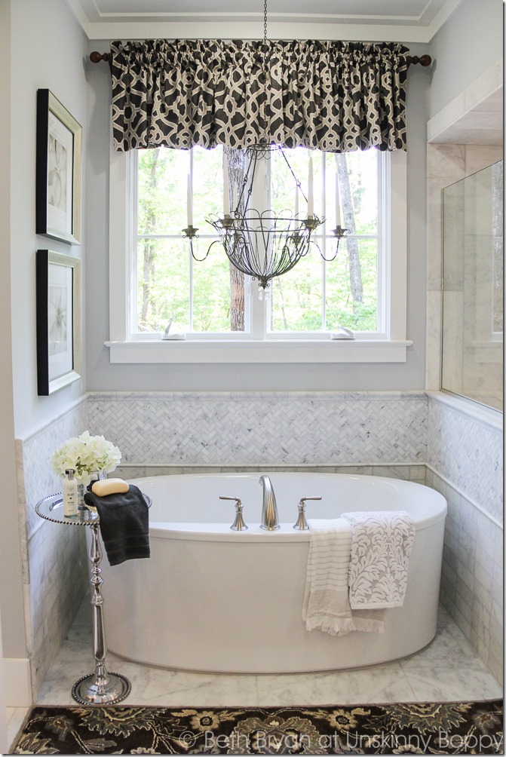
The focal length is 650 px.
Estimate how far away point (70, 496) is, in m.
2.389
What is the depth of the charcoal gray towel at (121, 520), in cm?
235.5
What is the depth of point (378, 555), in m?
2.475
